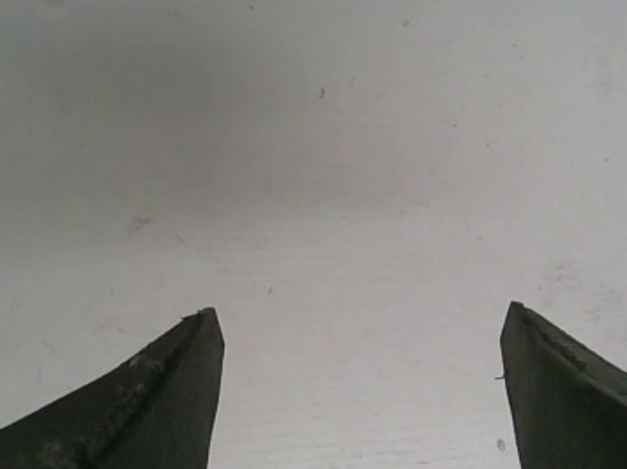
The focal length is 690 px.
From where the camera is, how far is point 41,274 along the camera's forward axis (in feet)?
0.787

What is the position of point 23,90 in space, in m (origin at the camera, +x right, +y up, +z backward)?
(-0.100, 0.050, -0.238)

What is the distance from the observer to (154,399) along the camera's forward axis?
0.323 feet

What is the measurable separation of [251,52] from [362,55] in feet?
0.143

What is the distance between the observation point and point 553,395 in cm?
11.0

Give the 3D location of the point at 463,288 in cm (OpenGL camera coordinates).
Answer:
(6.1, -2.2, -27.9)

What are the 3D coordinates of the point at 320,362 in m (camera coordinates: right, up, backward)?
(0.003, -0.049, -0.265)

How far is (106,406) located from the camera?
0.093 meters

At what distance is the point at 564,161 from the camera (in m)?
0.290

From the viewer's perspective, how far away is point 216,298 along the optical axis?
0.836 ft

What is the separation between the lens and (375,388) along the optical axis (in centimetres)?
27.0

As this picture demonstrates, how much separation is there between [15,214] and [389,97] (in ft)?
0.474

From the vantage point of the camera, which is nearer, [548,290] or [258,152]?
[258,152]

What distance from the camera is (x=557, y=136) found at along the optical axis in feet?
0.949

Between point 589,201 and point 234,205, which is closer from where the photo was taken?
point 234,205

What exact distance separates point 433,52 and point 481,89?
2.5 centimetres

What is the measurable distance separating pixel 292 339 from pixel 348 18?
0.412 feet

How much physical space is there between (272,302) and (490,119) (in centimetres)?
11.6

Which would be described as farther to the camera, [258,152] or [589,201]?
[589,201]

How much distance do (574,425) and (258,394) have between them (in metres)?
0.171

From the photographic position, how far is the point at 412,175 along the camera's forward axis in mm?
273
